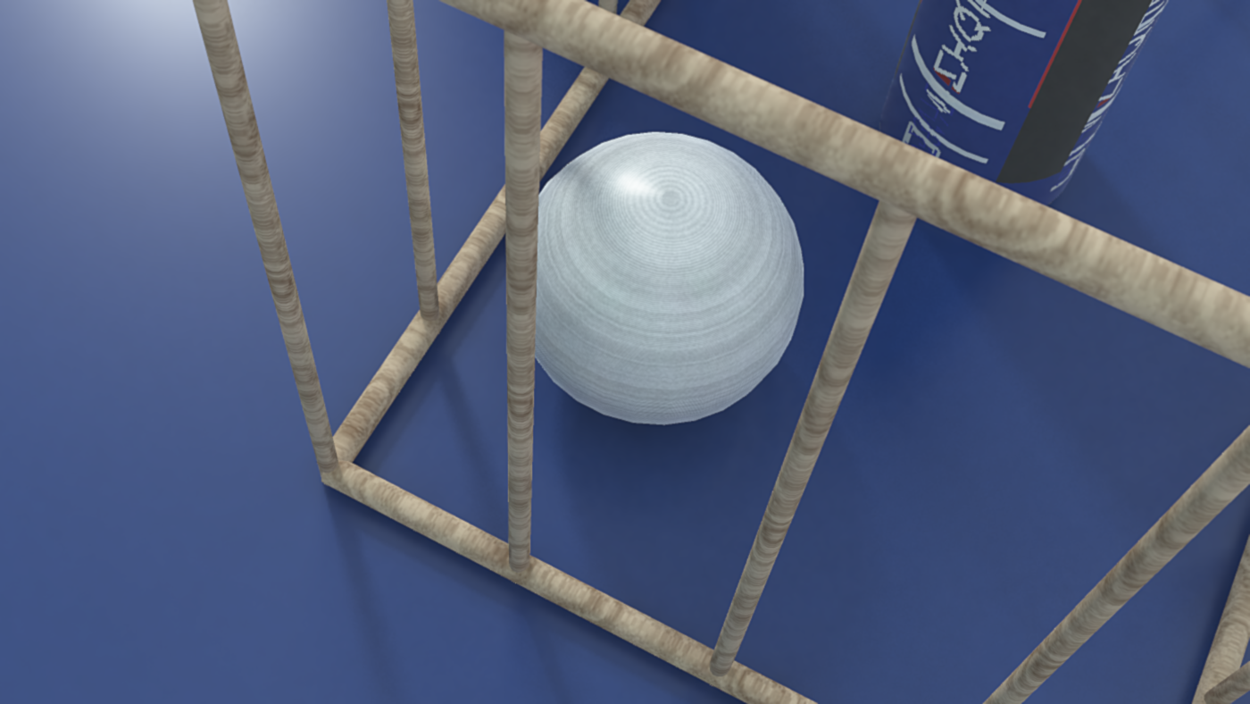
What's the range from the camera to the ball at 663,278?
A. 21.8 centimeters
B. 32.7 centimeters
B.
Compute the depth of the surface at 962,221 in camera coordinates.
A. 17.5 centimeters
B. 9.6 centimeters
A.
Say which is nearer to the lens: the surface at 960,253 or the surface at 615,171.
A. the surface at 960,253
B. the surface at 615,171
B.
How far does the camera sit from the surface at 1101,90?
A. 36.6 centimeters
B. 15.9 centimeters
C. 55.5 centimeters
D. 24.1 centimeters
A.
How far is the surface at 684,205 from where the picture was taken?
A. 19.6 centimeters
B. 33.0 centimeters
B.
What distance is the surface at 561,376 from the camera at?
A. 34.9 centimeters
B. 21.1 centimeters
A.
